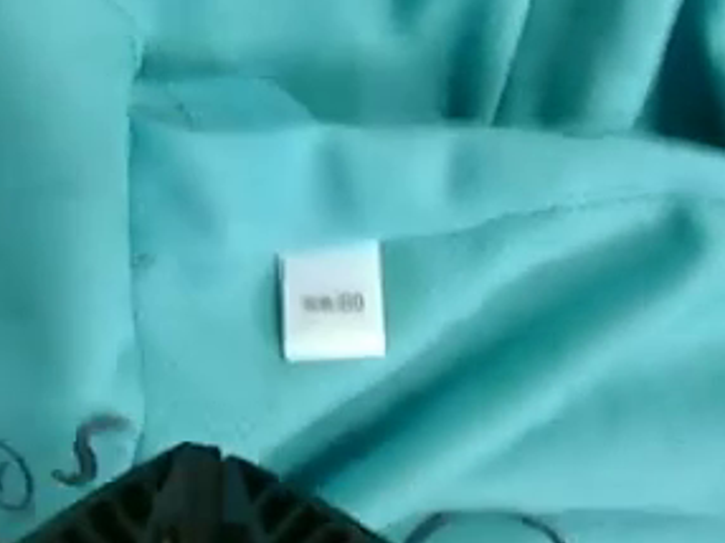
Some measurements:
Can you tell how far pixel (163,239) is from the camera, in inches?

7in.

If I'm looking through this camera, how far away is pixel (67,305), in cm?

17cm.

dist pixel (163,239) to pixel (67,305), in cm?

2cm.

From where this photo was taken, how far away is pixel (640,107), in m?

0.18m.

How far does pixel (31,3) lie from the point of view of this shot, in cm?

15cm.

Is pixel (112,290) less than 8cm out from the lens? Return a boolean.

False

